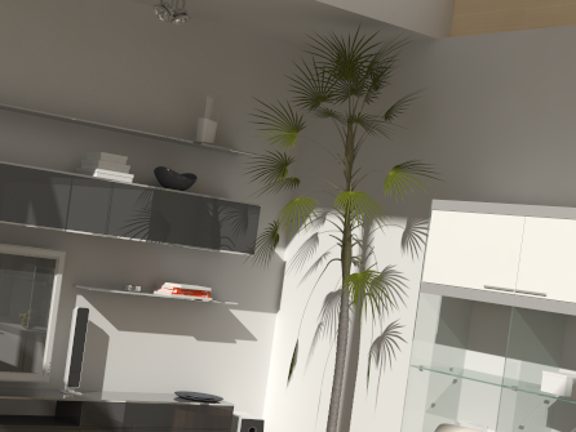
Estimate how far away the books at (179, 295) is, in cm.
673.0
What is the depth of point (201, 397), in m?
6.810
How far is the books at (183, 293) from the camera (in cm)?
673.2
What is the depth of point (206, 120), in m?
6.697
